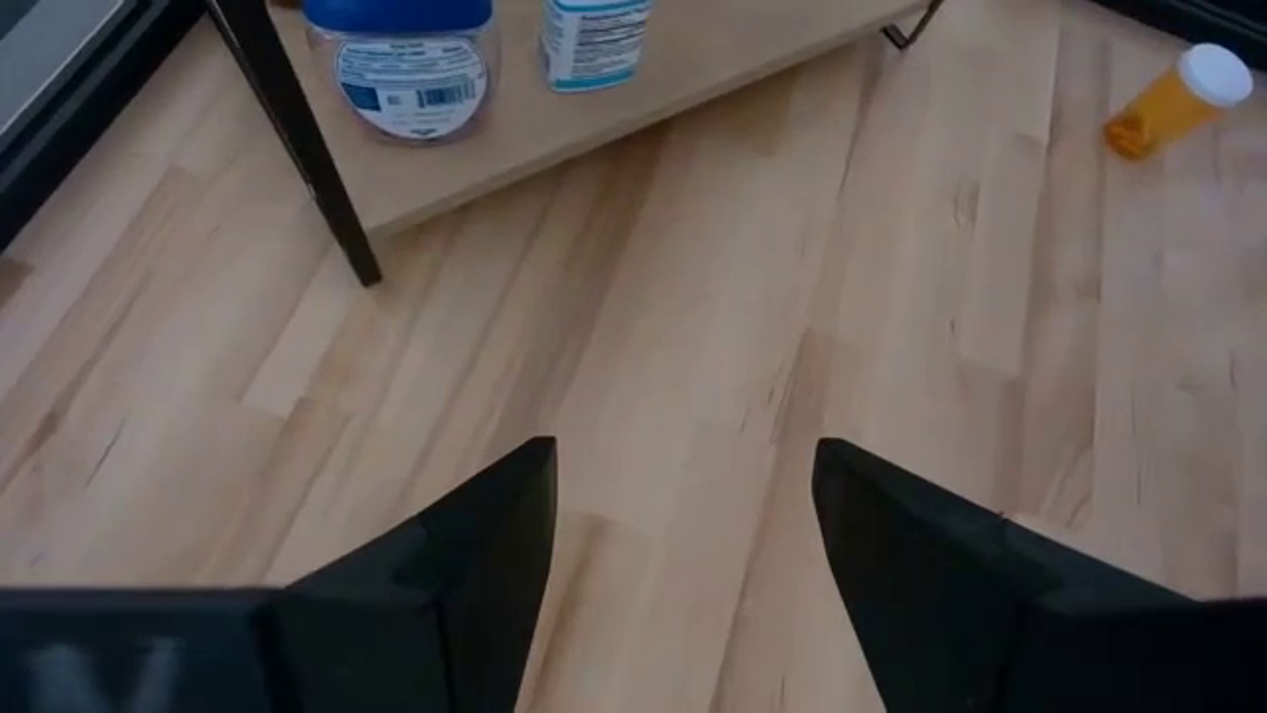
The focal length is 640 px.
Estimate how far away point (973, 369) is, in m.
0.374
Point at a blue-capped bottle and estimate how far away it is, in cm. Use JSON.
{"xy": [406, 52], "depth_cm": 25.1}
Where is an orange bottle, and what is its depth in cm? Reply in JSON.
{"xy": [1202, 86], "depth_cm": 40.2}
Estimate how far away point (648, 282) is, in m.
0.355
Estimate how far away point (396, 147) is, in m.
0.302
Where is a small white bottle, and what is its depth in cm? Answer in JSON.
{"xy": [583, 30], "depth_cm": 29.6}
